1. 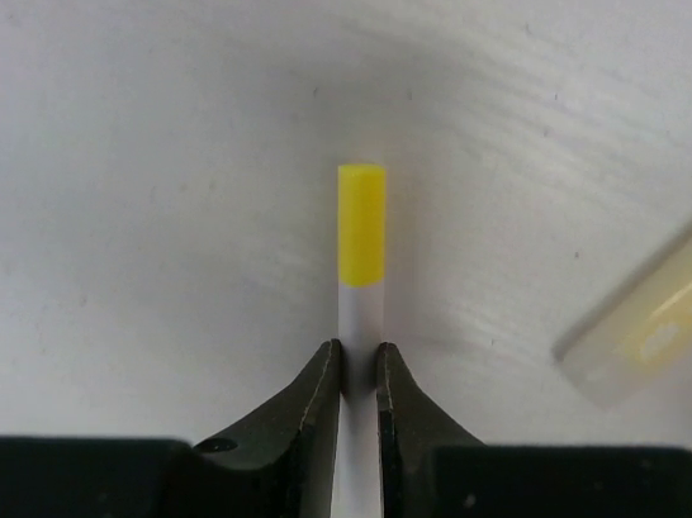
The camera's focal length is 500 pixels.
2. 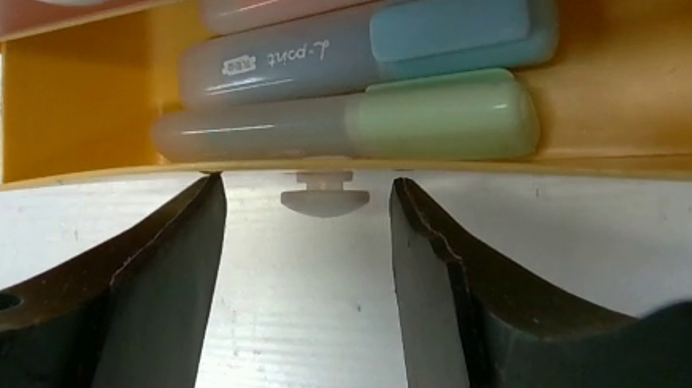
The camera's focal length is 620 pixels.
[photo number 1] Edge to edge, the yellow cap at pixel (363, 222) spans 1.3 cm.
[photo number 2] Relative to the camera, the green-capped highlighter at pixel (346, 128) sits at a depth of 15.9 cm.
